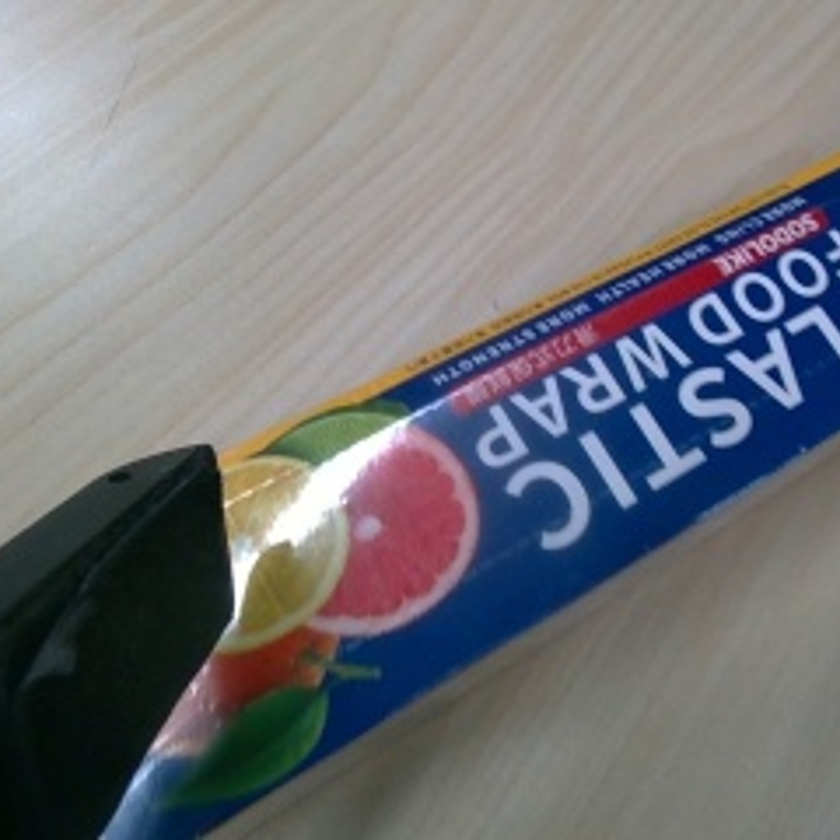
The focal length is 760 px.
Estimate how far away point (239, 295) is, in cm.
19.3
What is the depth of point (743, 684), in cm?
16.4
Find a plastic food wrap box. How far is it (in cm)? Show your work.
Pixel: (446, 502)
Endpoints: (551, 294), (694, 519)
Apparent size = √((694 - 551)² + (519 - 294)²) = 267 px
Real size ≈ 4.9 cm
Depth = focal length · real size / apparent size = 760 · 4.9 / 267 = 13.9 cm
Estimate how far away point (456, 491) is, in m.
0.130
